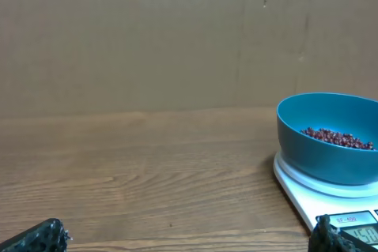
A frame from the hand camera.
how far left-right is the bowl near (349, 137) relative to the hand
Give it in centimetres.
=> right 23.4
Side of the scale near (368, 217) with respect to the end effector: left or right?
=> right
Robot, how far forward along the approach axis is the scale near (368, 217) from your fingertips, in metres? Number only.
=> 0.148
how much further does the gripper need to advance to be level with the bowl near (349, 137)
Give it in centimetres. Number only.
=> 27.4
